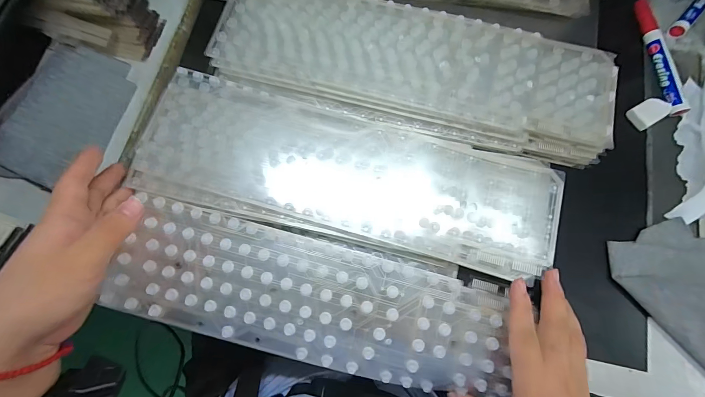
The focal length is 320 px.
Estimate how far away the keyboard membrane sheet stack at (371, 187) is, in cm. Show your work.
Edges: (147, 124), (557, 230)
True span ~ 42.4 cm
Apparent span = sqrt((557 - 147)**2 + (230 - 124)**2) = 423 px
Distance from the camera = focal length * true span / apparent span = 320 * 42.4 / 423 = 32.1 cm
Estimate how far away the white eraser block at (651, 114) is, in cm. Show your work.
Edges: (631, 123), (666, 101)
True span ~ 4.4 cm
Apparent span = sqrt((666 - 631)**2 + (123 - 101)**2) = 41 px
Distance from the camera = focal length * true span / apparent span = 320 * 4.4 / 41 = 34.3 cm
